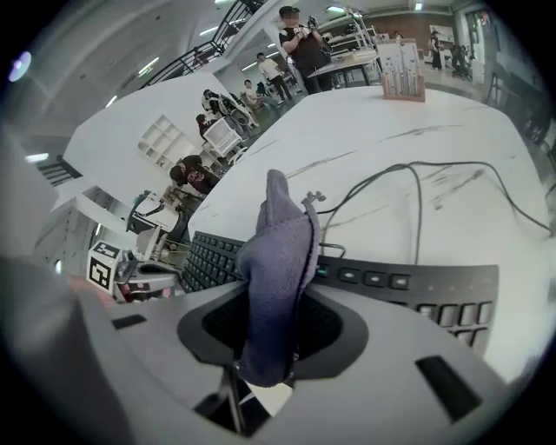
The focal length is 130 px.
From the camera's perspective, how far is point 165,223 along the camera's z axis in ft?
6.594

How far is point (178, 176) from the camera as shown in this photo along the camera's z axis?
5.781 feet

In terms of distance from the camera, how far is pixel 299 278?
0.083m

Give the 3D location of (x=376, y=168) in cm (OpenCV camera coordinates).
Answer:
(13.4, -6.8, 14.4)

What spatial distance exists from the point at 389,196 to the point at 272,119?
382.3cm

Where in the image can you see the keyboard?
[408, 287]

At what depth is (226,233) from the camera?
0.243 metres

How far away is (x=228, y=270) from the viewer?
0.527ft

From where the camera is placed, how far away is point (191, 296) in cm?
6.3

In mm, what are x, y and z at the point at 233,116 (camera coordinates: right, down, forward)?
(-1009, -2379, 2520)

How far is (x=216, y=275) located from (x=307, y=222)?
0.152 meters

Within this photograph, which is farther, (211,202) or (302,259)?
(211,202)

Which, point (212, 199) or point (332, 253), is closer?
point (332, 253)

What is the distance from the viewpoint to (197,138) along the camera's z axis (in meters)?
2.705

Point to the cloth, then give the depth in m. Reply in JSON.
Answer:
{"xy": [279, 252], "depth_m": 0.086}

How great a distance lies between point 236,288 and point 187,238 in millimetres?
2551

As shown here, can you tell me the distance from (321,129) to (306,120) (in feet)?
0.315

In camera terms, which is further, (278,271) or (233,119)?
(233,119)

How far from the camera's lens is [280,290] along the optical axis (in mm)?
77
